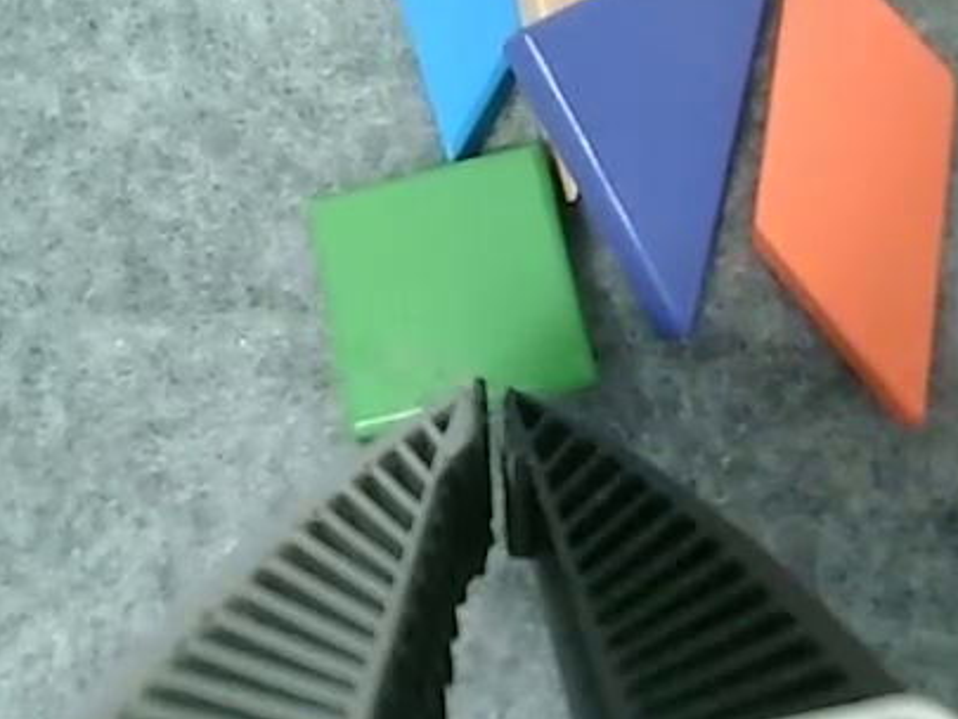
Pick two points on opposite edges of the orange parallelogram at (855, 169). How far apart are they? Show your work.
Actual size ~ 2.5 cm
Endpoints: (761, 161), (949, 178)
Size in the image = sqrt((949 - 761)**2 + (178 - 161)**2) = 189 px
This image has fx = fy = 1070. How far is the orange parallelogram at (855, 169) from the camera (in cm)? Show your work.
Distance = focal length * actual size / size in the image = 1070 * 2.5 / 189 = 14.2 cm
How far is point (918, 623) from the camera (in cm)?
14.1
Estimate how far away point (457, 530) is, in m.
0.112
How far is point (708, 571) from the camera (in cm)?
9.5
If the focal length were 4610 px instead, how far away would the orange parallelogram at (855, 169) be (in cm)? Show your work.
Distance = focal length * actual size / size in the image = 4610 * 2.5 / 189 = 61.0 cm
